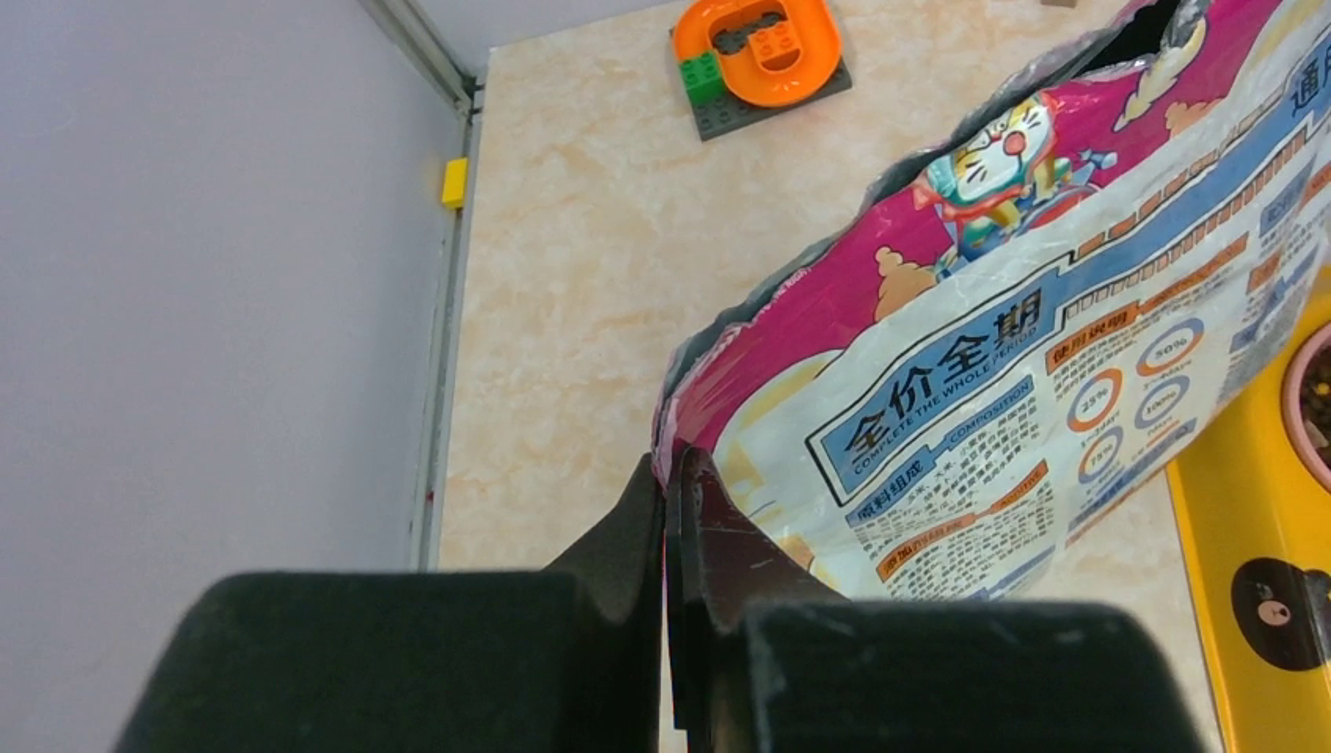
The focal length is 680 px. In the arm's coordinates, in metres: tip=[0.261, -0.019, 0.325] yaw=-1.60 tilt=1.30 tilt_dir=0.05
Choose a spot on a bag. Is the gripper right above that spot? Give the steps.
Bag: at (962, 375)
Where the gripper would land: (676, 464)
Gap right in the image ≈ 0.067 m
Gap up in the image ≈ 0.027 m
Image right, in the arm's axes = (cos(yaw), sin(yaw)) = (cos(-1.60), sin(-1.60)) = (-0.029, -1.000)
Image up, in the arm's axes = (-sin(yaw), cos(yaw)) = (1.000, -0.029)
Move = gap right × image right + gap up × image up = 0.067 × (-0.029, -1.000) + 0.027 × (1.000, -0.029) = (0.025, -0.068) m
New position = tip + move = (0.261, -0.019) + (0.025, -0.068) = (0.286, -0.087) m
Length of the move = √(0.025² + (-0.068)²) = 0.072 m
Lined up (within 0.02 m)? 0.072 ≥ 0.02, so no
